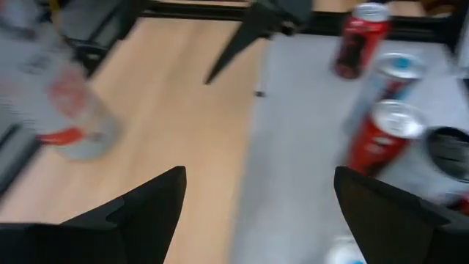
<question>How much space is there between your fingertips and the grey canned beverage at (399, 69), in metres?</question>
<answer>0.283 metres</answer>
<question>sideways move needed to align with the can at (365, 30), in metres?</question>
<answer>right by 0.198 metres</answer>
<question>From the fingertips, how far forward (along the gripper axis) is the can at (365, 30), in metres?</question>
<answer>0.321 metres</answer>
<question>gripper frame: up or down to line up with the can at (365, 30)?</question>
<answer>up</answer>
